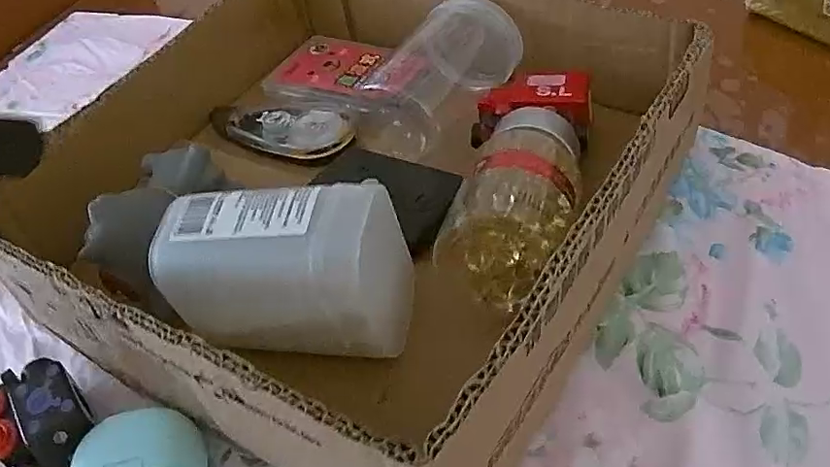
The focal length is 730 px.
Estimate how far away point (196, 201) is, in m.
0.25
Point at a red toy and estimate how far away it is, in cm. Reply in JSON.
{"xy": [562, 88], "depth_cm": 31.8}
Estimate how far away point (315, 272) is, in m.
0.23
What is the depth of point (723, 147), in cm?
34.0
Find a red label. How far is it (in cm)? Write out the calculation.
Pixel: (514, 158)
Edges: (483, 157), (572, 184)
Span in the image = √((572 - 483)² + (184 - 157)²) = 93 px
Real span ≈ 3.4 cm
Distance = focal length · real span / span in the image = 730 · 3.4 / 93 = 26.7 cm
